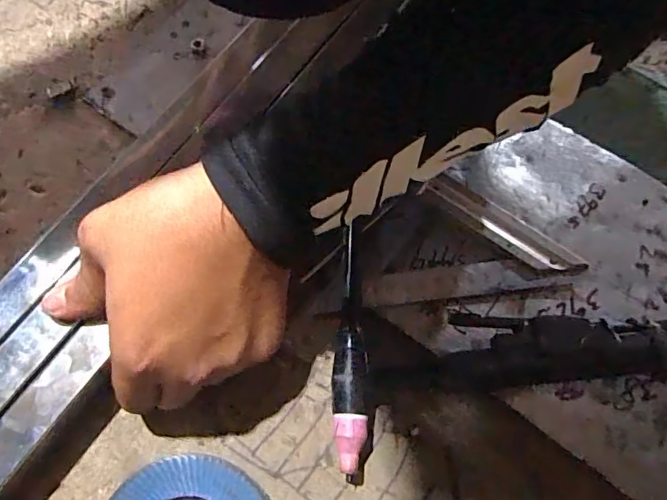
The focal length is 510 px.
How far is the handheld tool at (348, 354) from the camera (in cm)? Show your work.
Opposite edges: (345, 227), (359, 484)
Actual size across the view: about 15.1 cm
Size in the image = sqrt((359 - 345)^2 + (484 - 227)^2) = 257 px
Distance from the camera = focal length * actual size / size in the image = 510 * 15.1 / 257 = 30.0 cm
